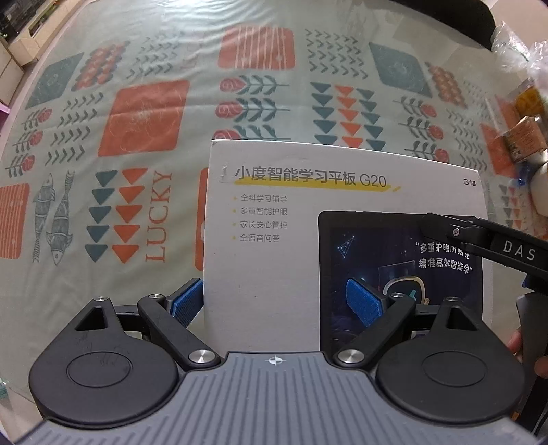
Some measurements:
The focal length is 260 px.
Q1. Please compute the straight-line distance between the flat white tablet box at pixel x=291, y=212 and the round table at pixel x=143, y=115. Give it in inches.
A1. roughly 8.6 in

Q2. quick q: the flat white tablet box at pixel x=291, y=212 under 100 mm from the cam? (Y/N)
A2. N

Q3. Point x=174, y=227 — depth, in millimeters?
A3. That's 225 mm.

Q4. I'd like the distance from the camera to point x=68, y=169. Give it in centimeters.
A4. It's 22.0 cm away.

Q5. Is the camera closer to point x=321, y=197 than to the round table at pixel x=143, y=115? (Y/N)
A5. Y

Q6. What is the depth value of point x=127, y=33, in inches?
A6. Estimated at 10.7 in.

